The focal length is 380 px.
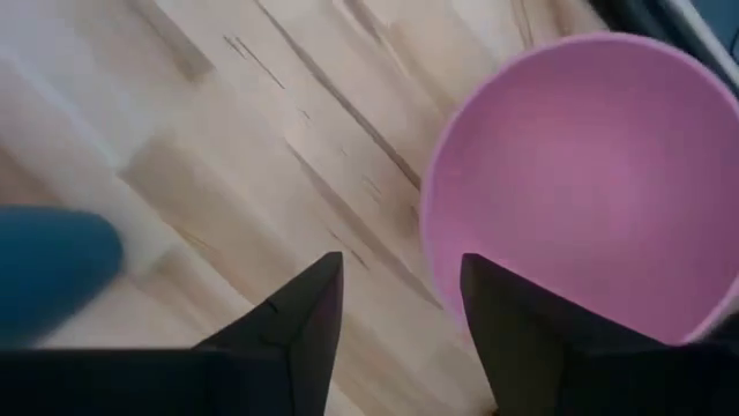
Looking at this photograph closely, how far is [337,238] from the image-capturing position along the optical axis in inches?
9.20

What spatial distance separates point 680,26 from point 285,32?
8.83 inches

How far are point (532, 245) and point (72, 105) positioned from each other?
0.29 meters

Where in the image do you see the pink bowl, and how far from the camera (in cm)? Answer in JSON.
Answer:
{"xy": [577, 186], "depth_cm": 23.0}

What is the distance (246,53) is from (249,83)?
0.056 ft

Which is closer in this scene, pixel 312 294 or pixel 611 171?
pixel 312 294

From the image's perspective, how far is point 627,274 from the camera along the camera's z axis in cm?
21.8

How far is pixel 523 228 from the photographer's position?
233 millimetres

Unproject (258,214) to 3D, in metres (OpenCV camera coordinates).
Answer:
(-0.068, 0.003, 0.230)

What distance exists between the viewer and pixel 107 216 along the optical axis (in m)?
0.23

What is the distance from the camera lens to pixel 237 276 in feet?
0.77

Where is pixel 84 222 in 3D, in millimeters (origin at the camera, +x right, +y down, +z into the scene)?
(-156, 7, 204)

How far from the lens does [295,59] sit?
0.22 m

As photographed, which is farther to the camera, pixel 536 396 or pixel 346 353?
pixel 346 353

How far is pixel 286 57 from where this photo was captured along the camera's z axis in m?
0.22

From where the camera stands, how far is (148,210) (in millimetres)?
227

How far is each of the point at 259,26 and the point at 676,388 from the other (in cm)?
23.6
